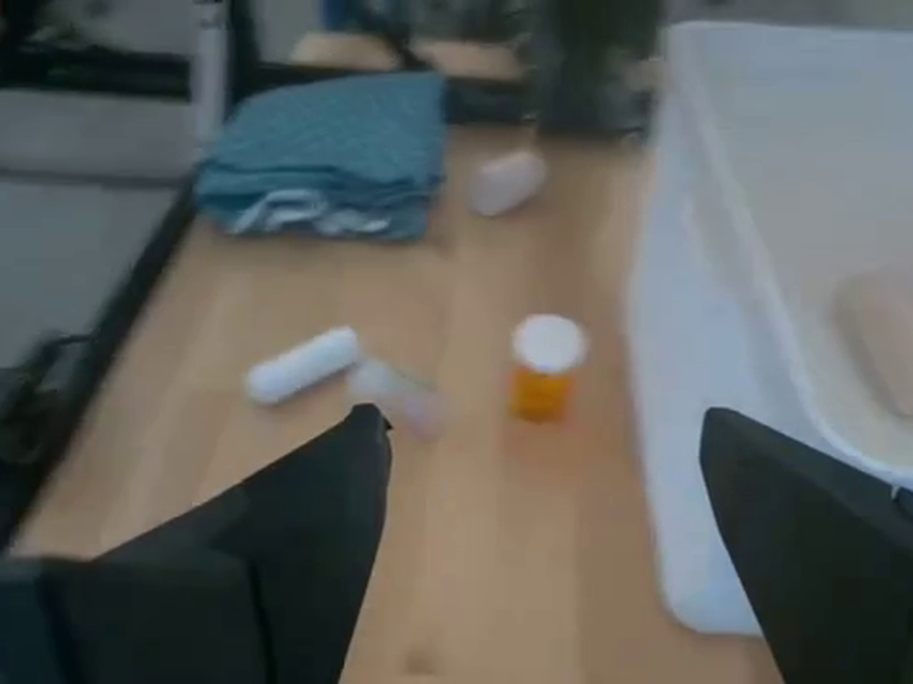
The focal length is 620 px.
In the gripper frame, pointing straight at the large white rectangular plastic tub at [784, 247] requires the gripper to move down.
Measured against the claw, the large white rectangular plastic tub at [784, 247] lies right.
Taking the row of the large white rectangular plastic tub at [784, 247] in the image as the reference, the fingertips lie below it.
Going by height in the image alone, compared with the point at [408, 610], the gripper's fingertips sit higher.
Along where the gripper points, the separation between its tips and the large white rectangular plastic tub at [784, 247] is 36.2 cm.
